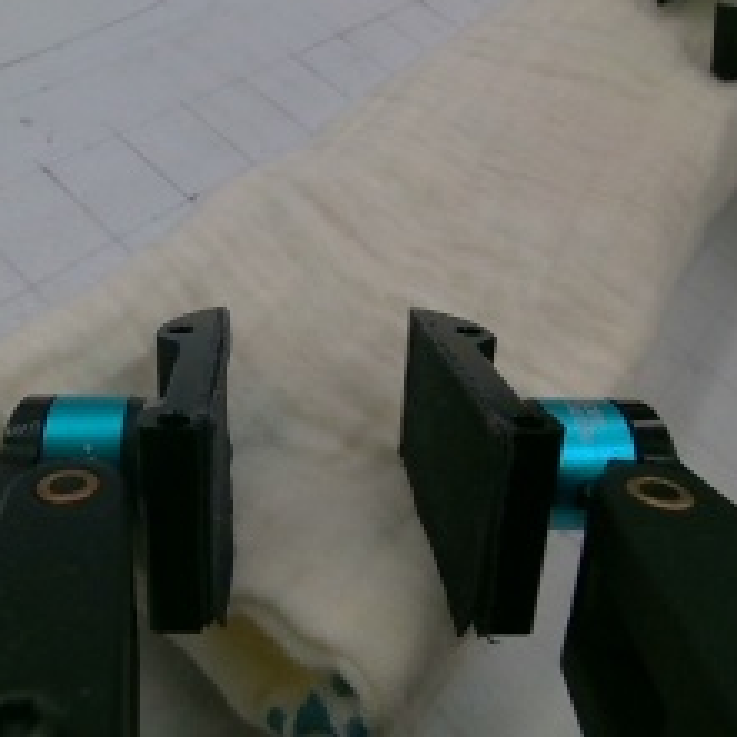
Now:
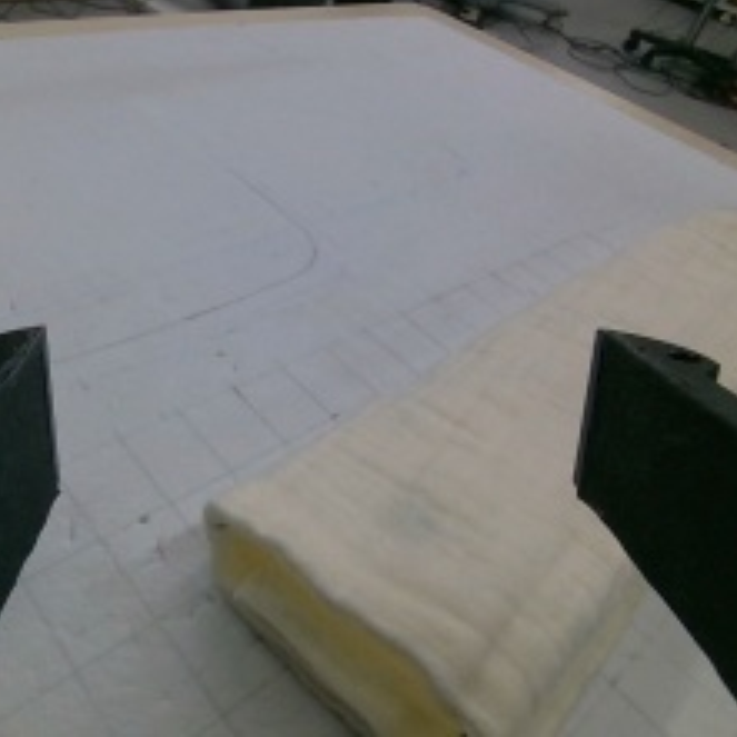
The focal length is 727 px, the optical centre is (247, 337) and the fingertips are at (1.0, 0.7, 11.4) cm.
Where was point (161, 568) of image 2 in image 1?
out of view
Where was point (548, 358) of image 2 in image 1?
[486, 97]
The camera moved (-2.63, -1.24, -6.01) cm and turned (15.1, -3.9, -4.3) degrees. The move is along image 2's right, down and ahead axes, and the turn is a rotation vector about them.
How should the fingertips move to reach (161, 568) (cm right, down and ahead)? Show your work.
Match in image 1: out of view, so can't triangulate
Depth ≈ 16.7 cm
Right of the camera = (x - centre x) × depth / focal length = (161 - 247) × 16.7 / 727 = -2.0 cm
Down from the camera = (y - centre y) × depth / focal length = (568 - 337) × 16.7 / 727 = 5.3 cm
From the fingertips = (right, down, depth) - fingertips = (-2.0, 5.3, 16.7) - (1.0, 0.7, 11.4) = (-3.0, 4.6, 5.3) cm
Is that point where the fingertips would close? no
